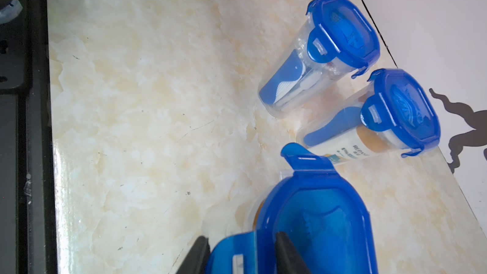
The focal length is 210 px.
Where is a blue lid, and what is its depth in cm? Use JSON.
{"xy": [397, 109], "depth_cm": 19.6}
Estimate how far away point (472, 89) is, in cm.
45.9
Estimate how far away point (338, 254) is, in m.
0.118
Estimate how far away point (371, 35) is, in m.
0.226
